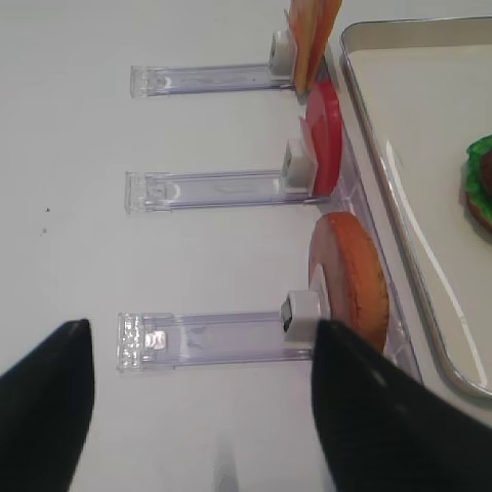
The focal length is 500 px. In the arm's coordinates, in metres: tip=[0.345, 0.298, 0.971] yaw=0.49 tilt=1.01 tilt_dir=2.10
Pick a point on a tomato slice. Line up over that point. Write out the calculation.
Tomato slice: at (326, 138)
Going straight down, the gripper lands at: (222, 484)
Offset right in the image ≈ 0.081 m
Offset up in the image ≈ 0.201 m
Image right, in the arm's axes = (cos(yaw), sin(yaw)) = (cos(0.49), sin(0.49)) = (0.882, 0.471)
Image up, in the arm's axes = (-sin(yaw), cos(yaw)) = (-0.471, 0.882)
Move = offset right × image right + offset up × image up = 0.081 × (0.882, 0.471) + 0.201 × (-0.471, 0.882) = (-0.023, 0.215) m
Goal = tip + move = (0.345, 0.298) + (-0.023, 0.215) = (0.322, 0.513) m
Distance to move = √((-0.023)² + 0.215²) = 0.216 m
Lined up already (within 0.02 m)? 0.216 ≥ 0.02, so no
